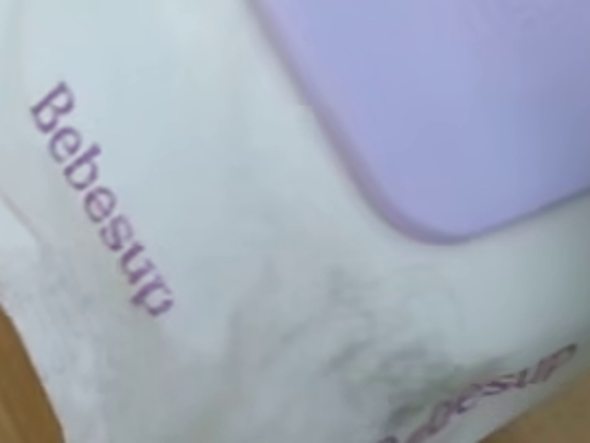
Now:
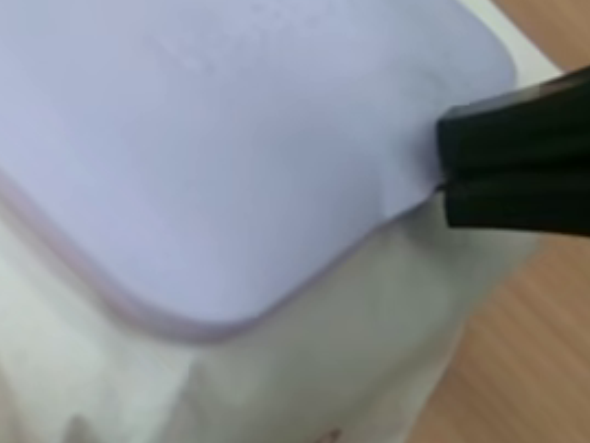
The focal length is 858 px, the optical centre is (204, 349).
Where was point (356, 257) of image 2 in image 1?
[575, 190]
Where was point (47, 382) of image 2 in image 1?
[319, 235]
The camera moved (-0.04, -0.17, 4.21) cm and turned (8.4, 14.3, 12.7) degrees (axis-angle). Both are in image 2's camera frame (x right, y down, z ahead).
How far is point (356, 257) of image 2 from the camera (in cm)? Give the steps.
In image 1: (575, 190)
Lens distortion: small
With the camera's turn undone = (575, 190) rotated by (-8.4, -14.3, -12.7) degrees = (312, 275)
Disparity in x = 312 - 356 = -44 px
Pixels from centre = 312 - 204 = 108 px
Depth = (focal length * move right - pixels from centre * move ahead) / disparity = (858 * (-0.04) - 108 * 4.21) / (-44) = (-34.32 - 454.68) / (-44) = -489 / (-44) = 11.1 cm
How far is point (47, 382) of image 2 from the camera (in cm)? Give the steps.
In image 1: (319, 235)
Lens distortion: small
With the camera's turn undone = (319, 235) rotated by (-8.4, -14.3, -12.7) degrees = (91, 363)
Disparity in x = 91 - 47 = 44 px
Pixels from centre = 91 - 204 = -113 px
Depth = (focal length * move right - pixels from centre * move ahead) / disparity = (858 * (-0.04) - (-113) * 4.21) / 44 = (-34.32 - (-475.73)) / 44 = 441.41 / 44 = 10.0 cm
